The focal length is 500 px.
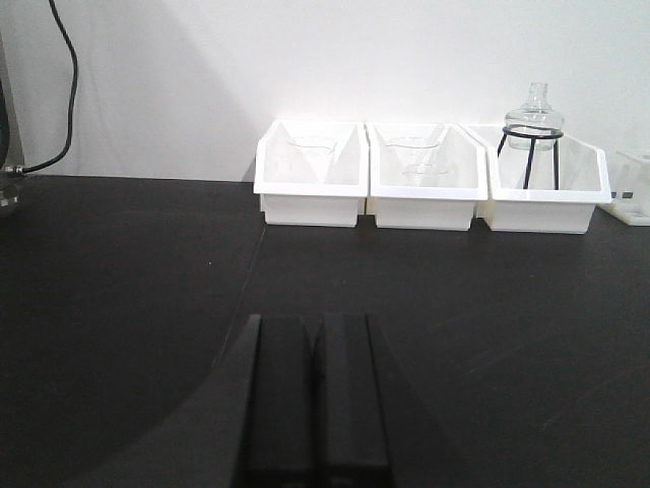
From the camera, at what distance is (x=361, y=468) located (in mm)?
68

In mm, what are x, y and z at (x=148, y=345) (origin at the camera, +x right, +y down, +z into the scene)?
(-140, 106, 430)

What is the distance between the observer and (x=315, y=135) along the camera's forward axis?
83.6cm

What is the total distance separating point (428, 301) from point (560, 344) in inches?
4.83

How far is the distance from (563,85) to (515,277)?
417 mm

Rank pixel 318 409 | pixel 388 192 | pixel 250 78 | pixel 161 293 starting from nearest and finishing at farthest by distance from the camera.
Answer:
1. pixel 318 409
2. pixel 161 293
3. pixel 388 192
4. pixel 250 78

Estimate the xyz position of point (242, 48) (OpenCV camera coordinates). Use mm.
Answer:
(-114, -275, 806)

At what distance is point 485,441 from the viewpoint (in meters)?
0.339

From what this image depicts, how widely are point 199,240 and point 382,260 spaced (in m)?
0.231

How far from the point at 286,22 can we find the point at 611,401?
2.168 feet

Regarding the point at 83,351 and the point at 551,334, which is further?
the point at 551,334

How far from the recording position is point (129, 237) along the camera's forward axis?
0.640m

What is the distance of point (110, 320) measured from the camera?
46.3 centimetres

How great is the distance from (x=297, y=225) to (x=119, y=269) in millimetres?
240

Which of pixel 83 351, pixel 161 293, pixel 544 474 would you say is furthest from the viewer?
pixel 161 293

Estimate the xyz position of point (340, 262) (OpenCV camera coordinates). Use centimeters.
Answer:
(3.2, 5.0, 58.9)

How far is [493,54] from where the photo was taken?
803 mm

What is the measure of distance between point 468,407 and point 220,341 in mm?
208

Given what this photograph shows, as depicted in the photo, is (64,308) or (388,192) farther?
(388,192)

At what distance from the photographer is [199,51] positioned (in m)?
0.809

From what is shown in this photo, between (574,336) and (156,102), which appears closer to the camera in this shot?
(574,336)

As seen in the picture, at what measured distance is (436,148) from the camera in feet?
2.721

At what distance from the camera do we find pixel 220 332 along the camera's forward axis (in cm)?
45.0
